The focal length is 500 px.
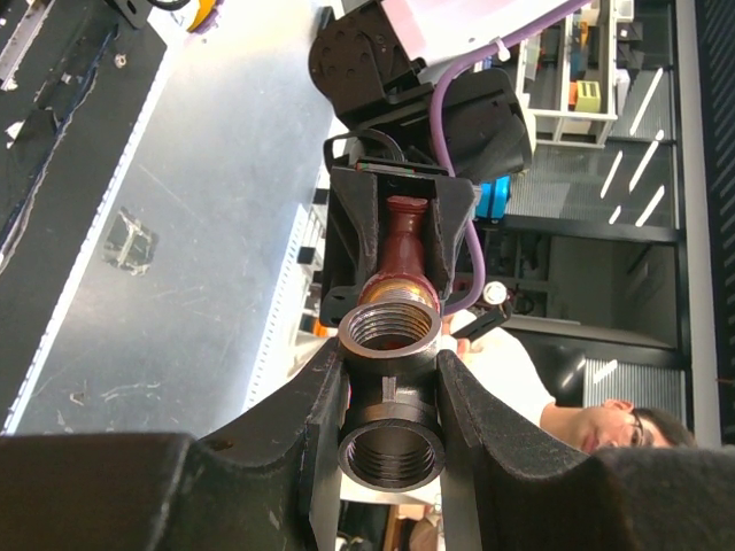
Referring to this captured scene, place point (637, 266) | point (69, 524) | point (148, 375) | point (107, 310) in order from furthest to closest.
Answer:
point (637, 266), point (148, 375), point (107, 310), point (69, 524)

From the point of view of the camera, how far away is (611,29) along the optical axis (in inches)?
160.62

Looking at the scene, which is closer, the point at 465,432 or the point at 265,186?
the point at 465,432

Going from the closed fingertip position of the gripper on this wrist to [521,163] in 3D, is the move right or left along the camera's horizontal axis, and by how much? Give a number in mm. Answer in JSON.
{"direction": "right", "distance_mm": 96}

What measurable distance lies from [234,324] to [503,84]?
0.436 meters

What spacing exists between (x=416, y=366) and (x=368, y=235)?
9.3cm

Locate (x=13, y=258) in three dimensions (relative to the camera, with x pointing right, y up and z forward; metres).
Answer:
(-0.227, 0.011, 0.328)

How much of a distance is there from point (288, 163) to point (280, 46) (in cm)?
15.4

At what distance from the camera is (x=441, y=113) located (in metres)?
0.316

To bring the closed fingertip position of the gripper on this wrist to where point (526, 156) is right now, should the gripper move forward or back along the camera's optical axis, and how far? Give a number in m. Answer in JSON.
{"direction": "forward", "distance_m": 0.174}

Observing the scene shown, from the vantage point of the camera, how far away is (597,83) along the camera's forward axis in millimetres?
4140

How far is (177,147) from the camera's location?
1.560 ft

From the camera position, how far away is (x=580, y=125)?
13.765 feet

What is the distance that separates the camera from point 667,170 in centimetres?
406.6

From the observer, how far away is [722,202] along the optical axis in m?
3.675

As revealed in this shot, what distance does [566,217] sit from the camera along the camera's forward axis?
415.2 centimetres

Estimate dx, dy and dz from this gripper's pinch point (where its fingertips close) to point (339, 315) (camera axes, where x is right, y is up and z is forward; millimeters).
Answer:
(-23, -3, 135)

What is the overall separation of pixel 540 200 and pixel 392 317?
4.404 metres

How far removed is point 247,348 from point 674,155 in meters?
4.532

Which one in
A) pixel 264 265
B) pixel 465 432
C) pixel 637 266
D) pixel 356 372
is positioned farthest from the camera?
pixel 637 266

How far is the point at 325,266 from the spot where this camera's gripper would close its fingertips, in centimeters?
13.0

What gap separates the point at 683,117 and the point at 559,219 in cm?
136.1

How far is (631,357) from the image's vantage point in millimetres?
3843

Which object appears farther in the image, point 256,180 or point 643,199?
point 643,199

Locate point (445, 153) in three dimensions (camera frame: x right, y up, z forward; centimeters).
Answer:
(4.8, 7.5, 30.5)

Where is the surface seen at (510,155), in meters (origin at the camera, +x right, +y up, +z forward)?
(0.094, 0.078, 0.320)

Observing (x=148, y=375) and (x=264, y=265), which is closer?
(x=148, y=375)
